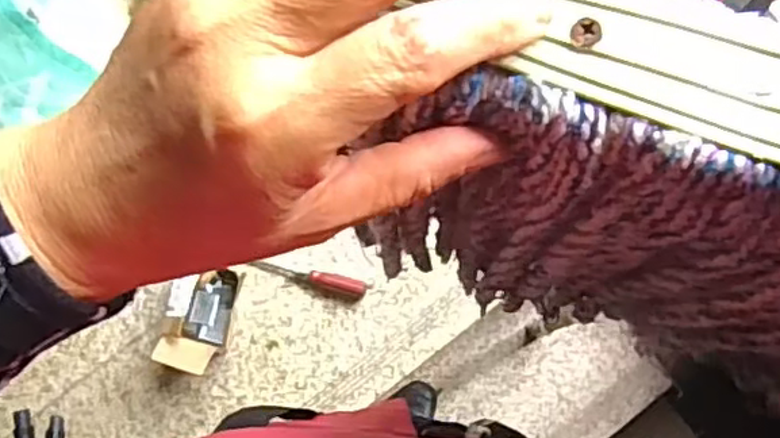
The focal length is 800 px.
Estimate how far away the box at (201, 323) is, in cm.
108.9
